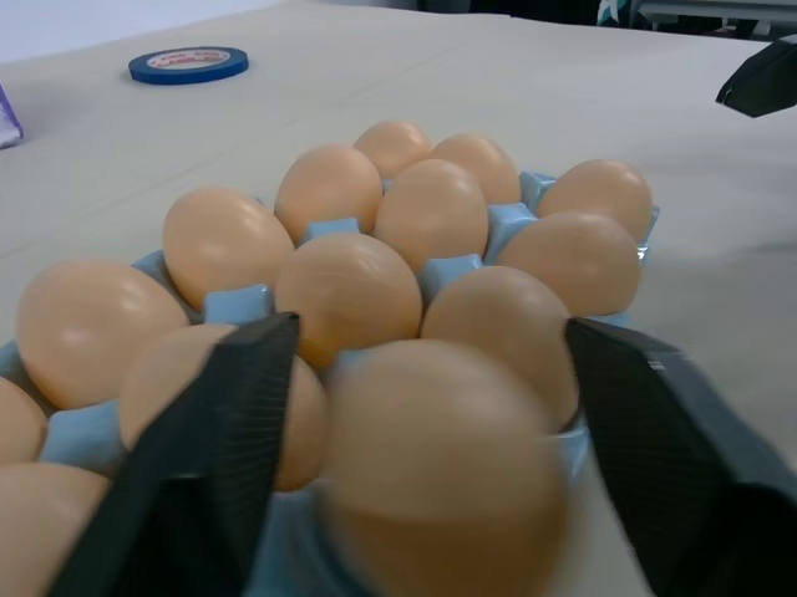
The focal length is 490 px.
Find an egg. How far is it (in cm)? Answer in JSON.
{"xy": [226, 243], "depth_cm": 16.1}
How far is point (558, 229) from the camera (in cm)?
16.0
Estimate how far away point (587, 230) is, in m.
0.15
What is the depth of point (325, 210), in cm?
18.5
